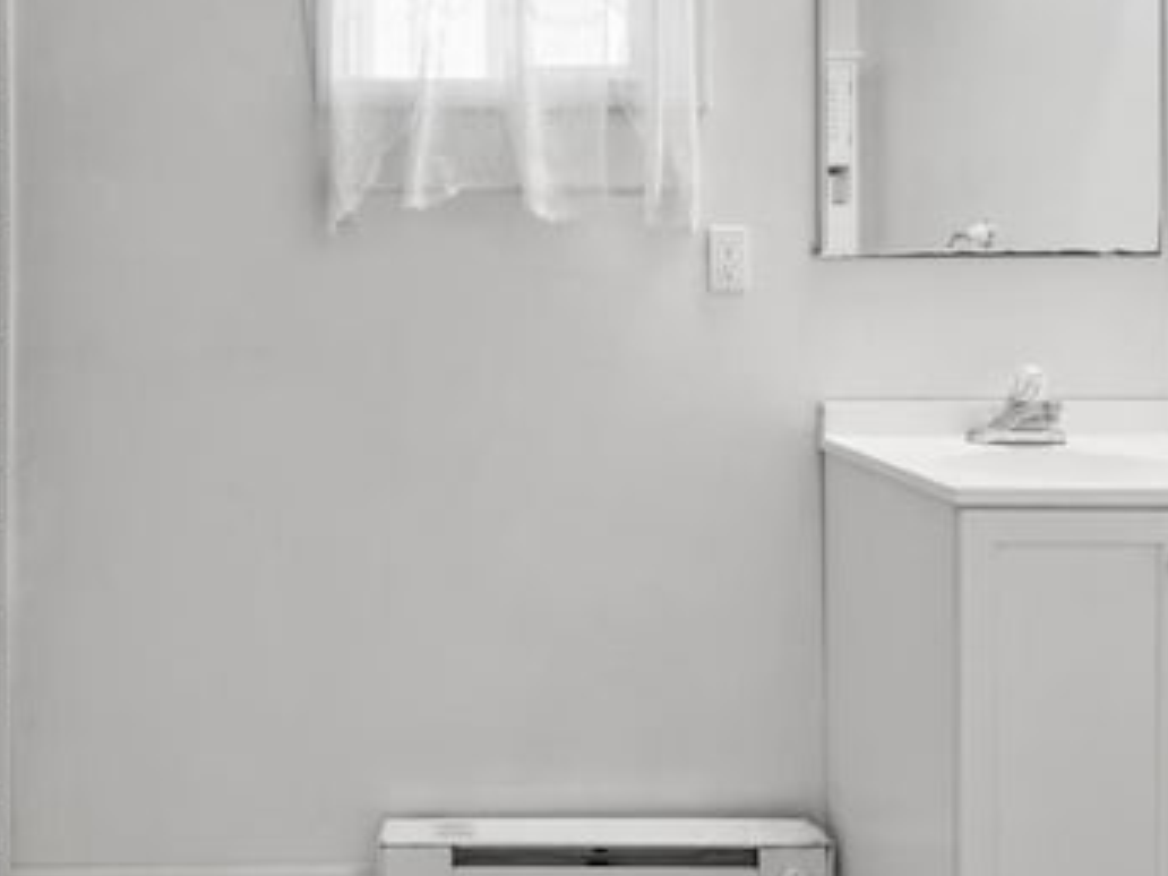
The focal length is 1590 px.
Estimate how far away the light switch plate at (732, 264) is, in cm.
271.5
